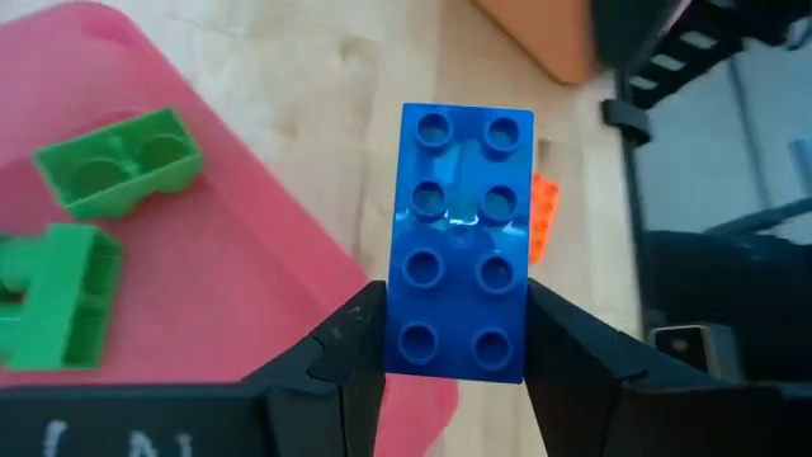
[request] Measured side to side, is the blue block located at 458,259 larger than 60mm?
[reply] No
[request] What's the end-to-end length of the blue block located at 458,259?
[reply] Approximately 61mm
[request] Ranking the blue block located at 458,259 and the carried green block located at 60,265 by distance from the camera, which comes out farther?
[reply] The carried green block
